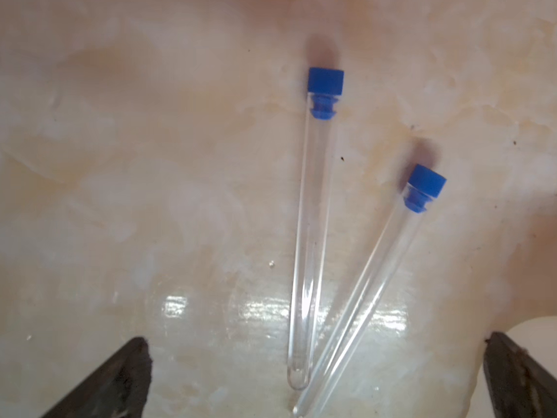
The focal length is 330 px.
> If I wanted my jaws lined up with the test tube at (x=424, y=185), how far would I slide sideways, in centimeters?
right: 5.3 centimeters
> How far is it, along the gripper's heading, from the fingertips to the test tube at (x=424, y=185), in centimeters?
about 7.3 centimeters
